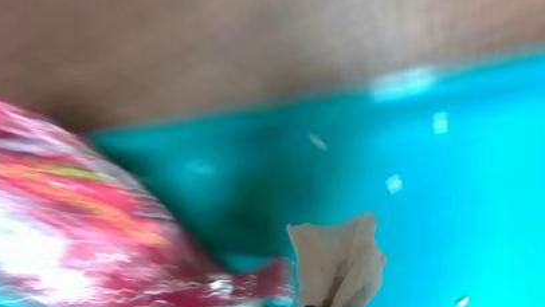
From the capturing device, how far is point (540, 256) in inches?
6.22

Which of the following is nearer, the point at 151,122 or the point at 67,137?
the point at 67,137

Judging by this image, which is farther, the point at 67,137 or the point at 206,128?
the point at 206,128

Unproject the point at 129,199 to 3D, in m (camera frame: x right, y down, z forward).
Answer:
(-0.047, 0.015, 0.153)

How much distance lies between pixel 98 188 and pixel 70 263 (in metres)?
0.030

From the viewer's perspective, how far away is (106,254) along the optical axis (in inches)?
6.18

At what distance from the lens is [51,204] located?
154 millimetres

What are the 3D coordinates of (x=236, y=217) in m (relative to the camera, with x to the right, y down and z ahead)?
(-0.013, 0.025, 0.172)

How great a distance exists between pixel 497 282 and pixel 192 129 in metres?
0.134

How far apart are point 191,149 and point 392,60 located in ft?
0.273

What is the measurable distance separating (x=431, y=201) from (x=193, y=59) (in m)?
0.106

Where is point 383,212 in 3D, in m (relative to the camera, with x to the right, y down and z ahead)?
(0.043, 0.023, 0.164)

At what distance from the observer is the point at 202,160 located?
6.74 inches

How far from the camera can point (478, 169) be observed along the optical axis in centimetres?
15.8

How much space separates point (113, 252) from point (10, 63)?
0.085 m

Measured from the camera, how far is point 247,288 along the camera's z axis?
0.152m

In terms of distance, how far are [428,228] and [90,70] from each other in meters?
0.143

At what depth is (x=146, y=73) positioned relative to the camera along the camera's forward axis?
0.175 m

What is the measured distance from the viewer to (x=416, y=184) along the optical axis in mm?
161

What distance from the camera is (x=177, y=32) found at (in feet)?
0.564
